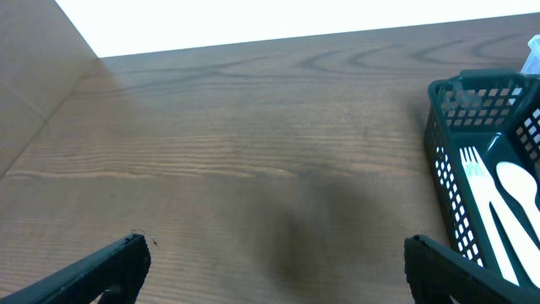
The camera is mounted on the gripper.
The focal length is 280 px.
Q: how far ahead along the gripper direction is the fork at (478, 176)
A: The fork at (478, 176): 0.211 m.
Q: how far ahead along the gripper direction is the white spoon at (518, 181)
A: The white spoon at (518, 181): 0.198 m.
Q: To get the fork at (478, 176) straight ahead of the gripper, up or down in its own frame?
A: To aim directly at the fork at (478, 176), the end effector must shift, in its own frame, down.
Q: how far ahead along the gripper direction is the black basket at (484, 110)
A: The black basket at (484, 110): 0.258 m.
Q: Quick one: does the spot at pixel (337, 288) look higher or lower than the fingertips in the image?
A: The spot at pixel (337, 288) is lower in the image.
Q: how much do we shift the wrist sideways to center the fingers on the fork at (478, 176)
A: Roughly 0.250 m right.
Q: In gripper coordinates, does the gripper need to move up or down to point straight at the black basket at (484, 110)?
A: The gripper should go down.
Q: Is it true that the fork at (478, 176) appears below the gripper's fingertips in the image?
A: No.
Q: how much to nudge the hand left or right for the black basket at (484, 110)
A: Around 0.267 m right.
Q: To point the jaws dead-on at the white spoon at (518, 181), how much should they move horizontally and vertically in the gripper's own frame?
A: The gripper should go 0.287 m right and 0.097 m down.
